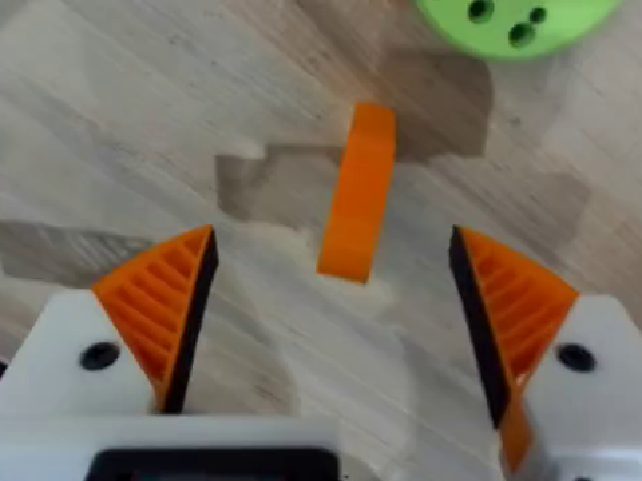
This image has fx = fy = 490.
Along the camera's viewing axis, the spot at pixel (436, 440) is 35.2 cm out.
The distance from the camera to the spot at pixel (94, 187) is 27.6 cm.
Measured from the camera, the spot at pixel (486, 175) is 24.4 cm away.
